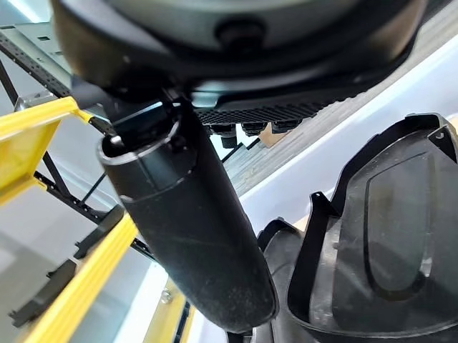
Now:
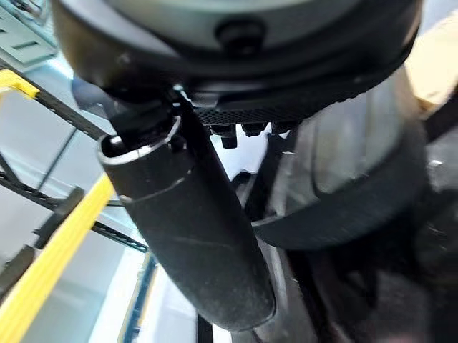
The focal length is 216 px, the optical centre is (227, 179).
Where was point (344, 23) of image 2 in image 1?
on the gripper
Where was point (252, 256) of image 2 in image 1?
on the gripper
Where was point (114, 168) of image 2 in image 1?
on the gripper
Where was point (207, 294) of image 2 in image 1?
on the gripper
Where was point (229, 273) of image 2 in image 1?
on the gripper
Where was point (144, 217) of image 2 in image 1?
on the gripper
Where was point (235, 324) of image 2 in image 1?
on the gripper
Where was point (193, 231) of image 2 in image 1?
on the gripper
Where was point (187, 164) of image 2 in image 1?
on the gripper
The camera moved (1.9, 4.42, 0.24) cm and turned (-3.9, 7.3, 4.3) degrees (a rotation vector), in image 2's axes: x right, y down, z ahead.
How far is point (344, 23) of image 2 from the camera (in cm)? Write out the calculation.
Same point in image 1: it moves with the camera, so can't triangulate
Depth by eye ≈ 4.5 cm
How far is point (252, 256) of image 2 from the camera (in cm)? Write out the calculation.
Same point in image 1: it moves with the camera, so can't triangulate
Depth by eye ≈ 8.8 cm
